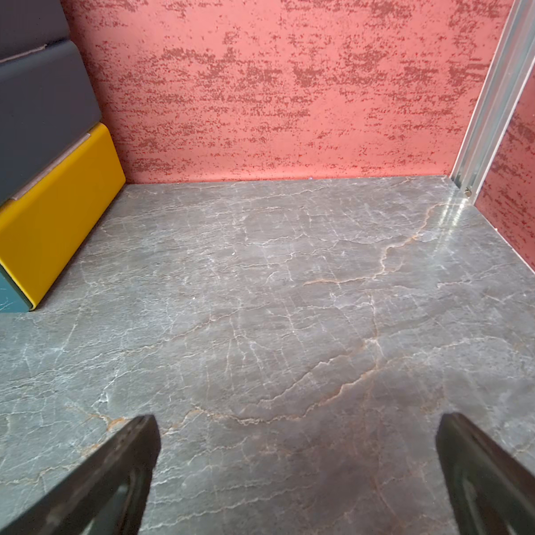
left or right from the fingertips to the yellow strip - left
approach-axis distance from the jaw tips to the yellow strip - 0.165 m
